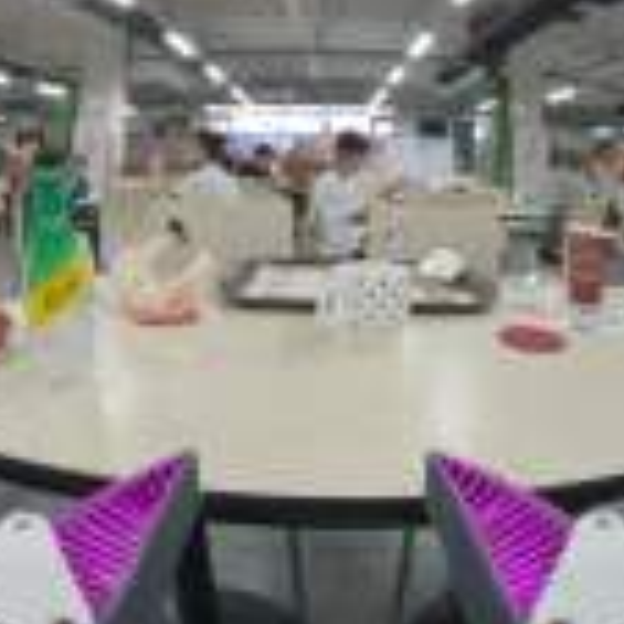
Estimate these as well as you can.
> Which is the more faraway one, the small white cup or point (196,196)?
Point (196,196)
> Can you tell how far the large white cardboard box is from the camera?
No large white cardboard box in this image
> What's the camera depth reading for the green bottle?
0.368 metres
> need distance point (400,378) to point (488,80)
8.039 metres
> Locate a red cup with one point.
(588,267)
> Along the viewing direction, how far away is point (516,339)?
0.553 metres
